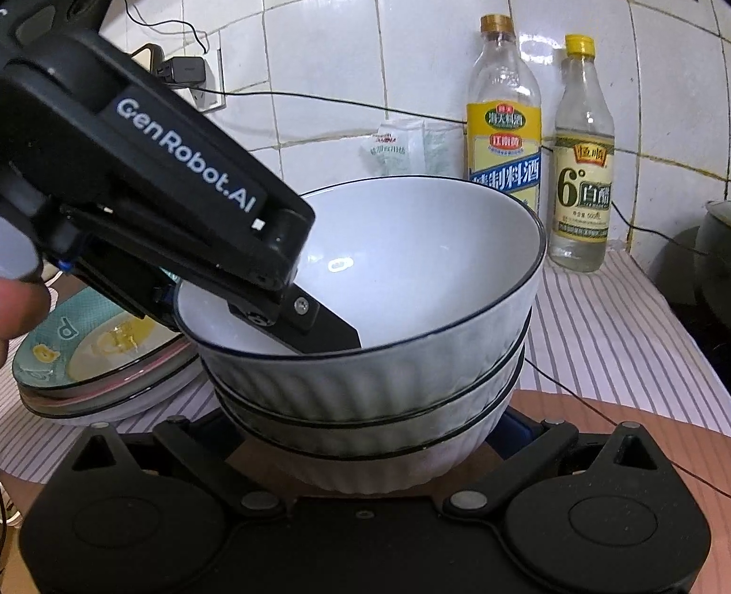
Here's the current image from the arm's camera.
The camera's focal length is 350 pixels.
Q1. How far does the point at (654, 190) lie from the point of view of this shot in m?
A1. The camera is separated from the point at (654, 190) by 0.305 m.

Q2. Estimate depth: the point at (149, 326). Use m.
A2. Relative to the camera, the point at (149, 326) sits at a depth of 0.235 m.

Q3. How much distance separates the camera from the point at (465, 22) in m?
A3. The point at (465, 22) lies at roughly 0.296 m from the camera.

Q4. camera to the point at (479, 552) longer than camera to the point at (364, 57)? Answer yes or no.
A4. No

